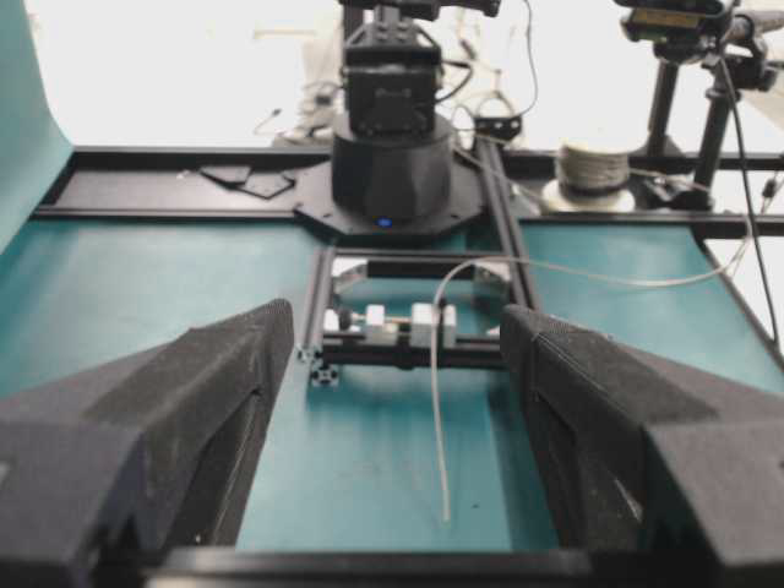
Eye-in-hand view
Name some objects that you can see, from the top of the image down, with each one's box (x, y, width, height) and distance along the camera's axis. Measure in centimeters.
white rope spool: [543, 141, 92, 72]; 80.4 cm
black flat plate: [296, 162, 189, 77]; 79.4 cm

